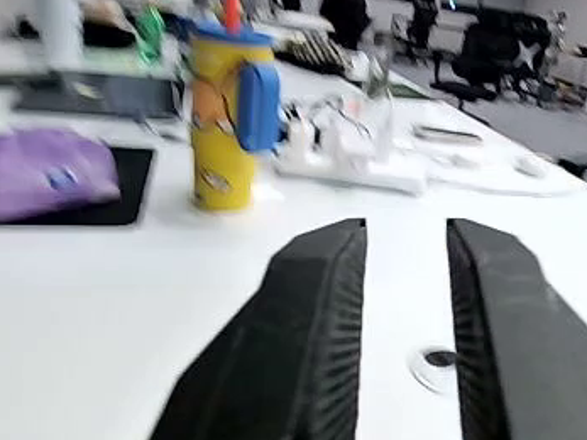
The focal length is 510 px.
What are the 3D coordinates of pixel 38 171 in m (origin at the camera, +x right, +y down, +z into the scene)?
(-0.242, -0.048, 0.562)

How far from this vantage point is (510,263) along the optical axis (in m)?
0.067

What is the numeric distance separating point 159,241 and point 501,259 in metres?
0.506

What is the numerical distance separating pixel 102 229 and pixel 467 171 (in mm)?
575

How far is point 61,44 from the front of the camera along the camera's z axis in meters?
1.230

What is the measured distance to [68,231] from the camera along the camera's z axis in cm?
55.3

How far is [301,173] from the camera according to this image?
0.745 meters

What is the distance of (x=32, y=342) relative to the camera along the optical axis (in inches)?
15.87

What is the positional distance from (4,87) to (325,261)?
3.438ft

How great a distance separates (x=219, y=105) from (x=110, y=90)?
0.541 meters

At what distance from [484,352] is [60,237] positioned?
535 millimetres

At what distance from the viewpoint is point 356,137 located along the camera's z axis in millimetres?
744

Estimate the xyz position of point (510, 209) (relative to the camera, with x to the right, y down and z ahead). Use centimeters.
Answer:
(32.5, -1.5, 72.8)

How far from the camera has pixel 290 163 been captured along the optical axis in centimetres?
74.0

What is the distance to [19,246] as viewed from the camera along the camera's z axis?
51.9 cm

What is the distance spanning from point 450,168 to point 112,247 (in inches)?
22.21

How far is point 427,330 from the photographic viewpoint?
0.434 metres

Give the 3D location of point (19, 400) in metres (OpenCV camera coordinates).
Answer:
(-0.160, 0.107, 0.354)
